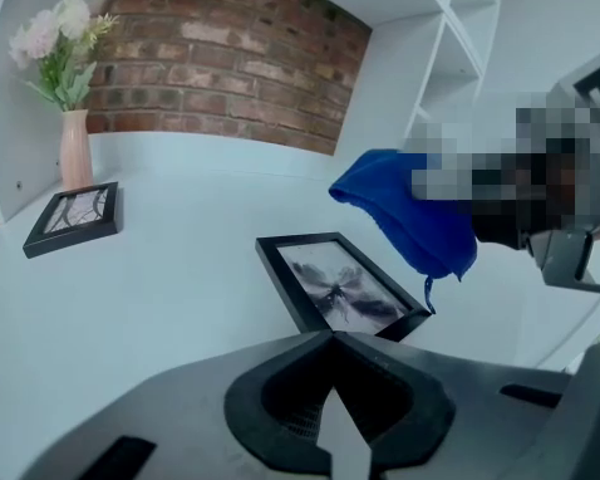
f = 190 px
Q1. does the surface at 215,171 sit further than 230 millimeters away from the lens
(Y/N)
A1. Y

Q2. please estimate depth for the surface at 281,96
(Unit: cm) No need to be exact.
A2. 46 centimeters

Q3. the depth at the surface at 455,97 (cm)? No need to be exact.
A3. 38 centimeters

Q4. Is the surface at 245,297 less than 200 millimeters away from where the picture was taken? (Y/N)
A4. Y

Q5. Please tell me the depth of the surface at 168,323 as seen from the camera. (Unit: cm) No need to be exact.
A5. 11 centimeters

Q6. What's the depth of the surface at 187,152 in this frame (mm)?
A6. 383 millimeters

